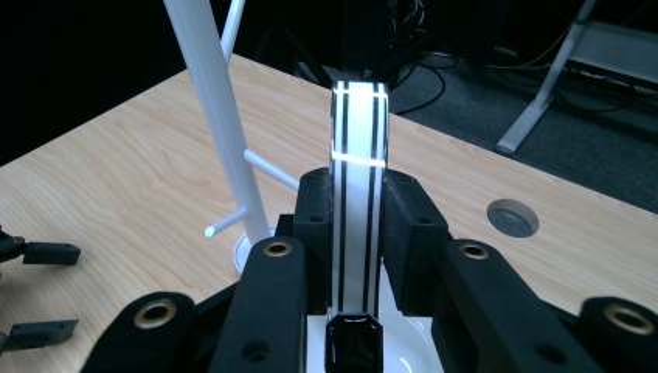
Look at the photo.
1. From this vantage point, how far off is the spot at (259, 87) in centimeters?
53.3 cm
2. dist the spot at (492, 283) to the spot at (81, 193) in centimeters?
46.4 cm
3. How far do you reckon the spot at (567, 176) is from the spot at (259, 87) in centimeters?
124.2 cm
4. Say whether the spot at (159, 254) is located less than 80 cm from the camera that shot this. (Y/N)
Y
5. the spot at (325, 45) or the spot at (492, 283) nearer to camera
the spot at (492, 283)
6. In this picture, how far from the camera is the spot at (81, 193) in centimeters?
39.6 cm
